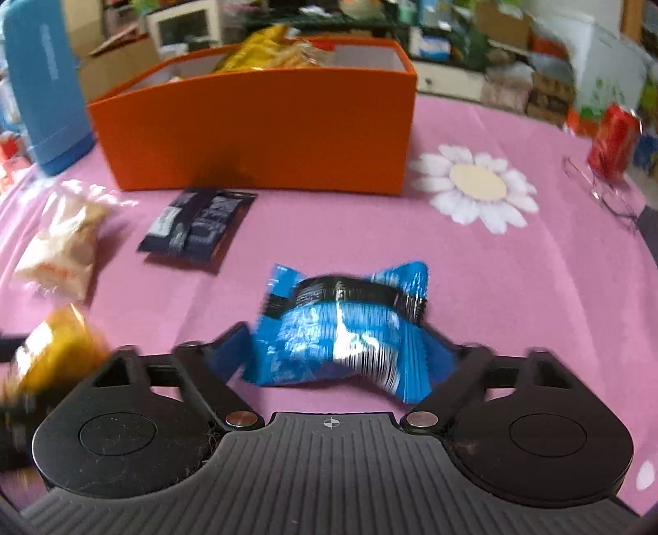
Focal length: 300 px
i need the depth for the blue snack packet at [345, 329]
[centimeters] Approximately 11.4 centimeters.
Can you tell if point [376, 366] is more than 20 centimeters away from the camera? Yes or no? No.
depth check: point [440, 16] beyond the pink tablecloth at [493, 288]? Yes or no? Yes.
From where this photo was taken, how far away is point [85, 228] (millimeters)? It's roughly 174 millimeters from the lens.
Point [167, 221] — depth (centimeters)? Looks like 19.8 centimeters.
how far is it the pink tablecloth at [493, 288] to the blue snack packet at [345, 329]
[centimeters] Around 11.9 centimeters, point to point.
